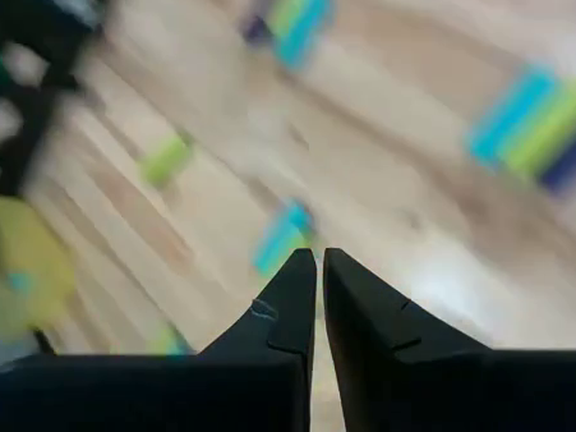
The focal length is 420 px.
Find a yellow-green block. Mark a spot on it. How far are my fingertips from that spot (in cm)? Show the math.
Where the fingertips would meet: pixel (326, 268), depth ≈ 10.9 cm
Yellow-green block: pixel (545, 138), depth ≈ 29.6 cm
Forward = object depth − fingertip depth = 29.6 − 10.9 = 18.7 cm
Right of the fingertips ≈ 17.6 cm
Down from the fingertips ≈ -6.1 cm
Total distance = √(forward² + right² + down²) = √(18.7² + 17.6² + (-6.1)²) = 26.4 cm
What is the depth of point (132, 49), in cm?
55.0
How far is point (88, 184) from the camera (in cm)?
57.7
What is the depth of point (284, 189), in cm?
41.8
